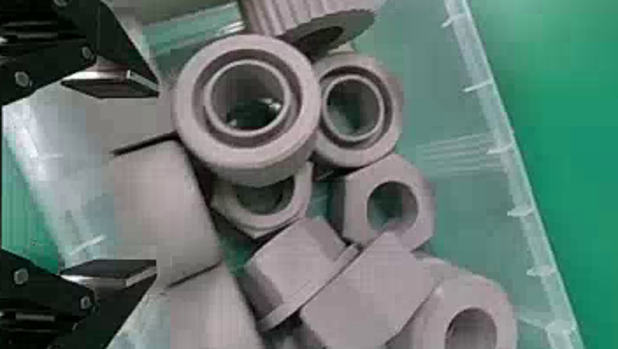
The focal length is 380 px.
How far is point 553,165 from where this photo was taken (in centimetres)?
46.1

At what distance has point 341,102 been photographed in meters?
0.382

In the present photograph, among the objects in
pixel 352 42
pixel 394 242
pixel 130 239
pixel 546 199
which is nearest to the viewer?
pixel 130 239

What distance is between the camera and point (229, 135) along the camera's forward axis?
25.1 centimetres

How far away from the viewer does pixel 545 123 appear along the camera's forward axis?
46.3 cm

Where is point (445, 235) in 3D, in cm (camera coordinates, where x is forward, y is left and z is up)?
(36.0, -13.1, -5.9)

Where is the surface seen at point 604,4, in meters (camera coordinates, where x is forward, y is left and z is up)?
(0.500, -0.401, 0.231)

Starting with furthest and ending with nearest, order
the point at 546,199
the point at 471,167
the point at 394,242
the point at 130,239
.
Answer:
the point at 546,199 > the point at 471,167 > the point at 394,242 > the point at 130,239

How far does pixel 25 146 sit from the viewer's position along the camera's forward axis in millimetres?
186

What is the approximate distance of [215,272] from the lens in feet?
0.894

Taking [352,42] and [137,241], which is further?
[352,42]

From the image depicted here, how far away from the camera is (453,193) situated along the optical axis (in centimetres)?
32.5

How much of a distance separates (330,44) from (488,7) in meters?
0.248

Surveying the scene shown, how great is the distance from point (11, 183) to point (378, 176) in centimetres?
30.4

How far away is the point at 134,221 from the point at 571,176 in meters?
0.497

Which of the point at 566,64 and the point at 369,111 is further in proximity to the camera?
the point at 566,64

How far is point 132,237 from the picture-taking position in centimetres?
24.1

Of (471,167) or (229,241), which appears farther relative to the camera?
(229,241)

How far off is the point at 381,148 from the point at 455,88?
0.080 m

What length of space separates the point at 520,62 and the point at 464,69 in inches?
10.22

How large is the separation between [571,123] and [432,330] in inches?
14.13

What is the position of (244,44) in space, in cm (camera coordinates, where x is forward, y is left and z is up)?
(26.6, 4.4, 9.0)

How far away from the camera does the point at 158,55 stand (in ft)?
1.096
